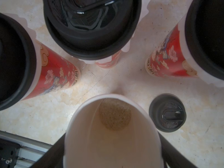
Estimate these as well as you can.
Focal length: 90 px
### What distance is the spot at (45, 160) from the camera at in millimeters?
60

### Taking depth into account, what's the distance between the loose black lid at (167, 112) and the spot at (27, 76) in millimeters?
274

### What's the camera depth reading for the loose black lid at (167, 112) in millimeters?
237

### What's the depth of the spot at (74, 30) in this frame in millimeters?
73

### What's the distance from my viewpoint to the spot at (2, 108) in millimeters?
90

